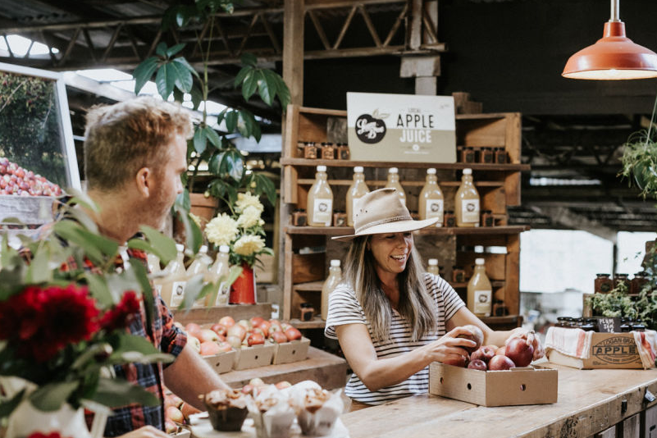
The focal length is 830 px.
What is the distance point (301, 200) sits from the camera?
496 centimetres

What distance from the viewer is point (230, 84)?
32.0 ft

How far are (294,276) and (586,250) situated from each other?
1463 centimetres

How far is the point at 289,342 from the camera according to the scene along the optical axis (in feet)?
14.2

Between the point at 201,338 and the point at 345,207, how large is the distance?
1.56 metres

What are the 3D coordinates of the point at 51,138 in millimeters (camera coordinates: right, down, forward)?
(-1166, -340, 3500)

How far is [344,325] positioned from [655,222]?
13.8m

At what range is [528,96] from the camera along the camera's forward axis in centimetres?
624

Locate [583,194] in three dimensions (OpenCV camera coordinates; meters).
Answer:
(4.42, -0.42, 14.23)

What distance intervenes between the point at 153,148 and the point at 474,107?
4088mm

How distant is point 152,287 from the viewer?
63.6 inches

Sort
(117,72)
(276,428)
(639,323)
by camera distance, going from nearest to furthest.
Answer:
(276,428)
(639,323)
(117,72)

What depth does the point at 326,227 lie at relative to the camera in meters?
4.79

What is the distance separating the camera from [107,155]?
5.73ft

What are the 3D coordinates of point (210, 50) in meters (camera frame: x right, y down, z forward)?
(-1.13, -1.61, 7.90)

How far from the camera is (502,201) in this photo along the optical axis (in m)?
5.11

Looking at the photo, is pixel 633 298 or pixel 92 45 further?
pixel 92 45

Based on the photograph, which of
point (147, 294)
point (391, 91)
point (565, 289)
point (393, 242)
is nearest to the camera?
point (147, 294)

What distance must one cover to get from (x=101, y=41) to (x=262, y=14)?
2505mm

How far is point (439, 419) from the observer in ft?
7.73

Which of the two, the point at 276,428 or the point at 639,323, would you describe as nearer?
the point at 276,428

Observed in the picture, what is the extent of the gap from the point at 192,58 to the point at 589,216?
36.5 ft

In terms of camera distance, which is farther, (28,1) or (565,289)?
(565,289)
